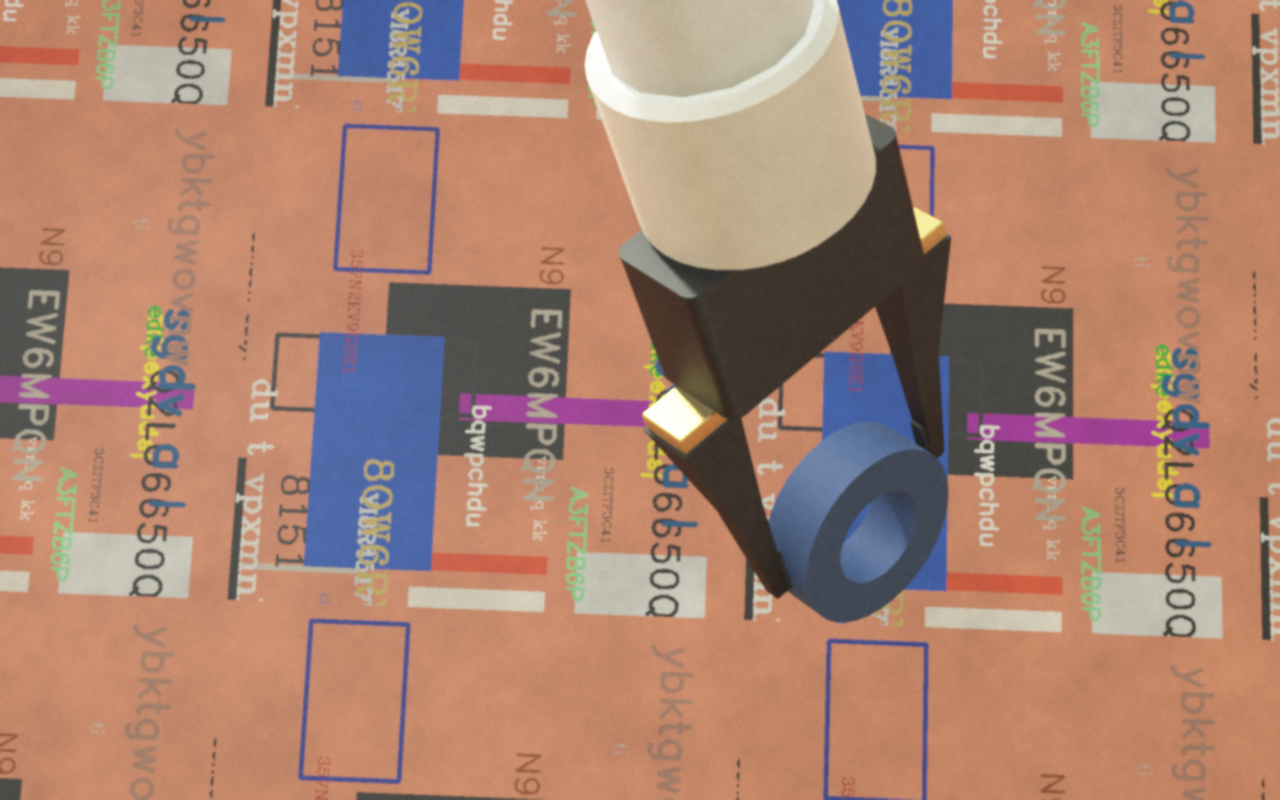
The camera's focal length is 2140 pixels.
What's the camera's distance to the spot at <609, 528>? Roughly 5.0 feet
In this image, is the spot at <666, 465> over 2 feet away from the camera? Yes
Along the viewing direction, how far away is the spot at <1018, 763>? Roughly 4.9 feet
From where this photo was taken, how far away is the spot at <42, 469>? Roughly 5.0 feet
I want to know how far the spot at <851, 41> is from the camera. Roughly 5.3 feet
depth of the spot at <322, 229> Roughly 5.2 feet
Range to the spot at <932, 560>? Roughly 5.0 feet
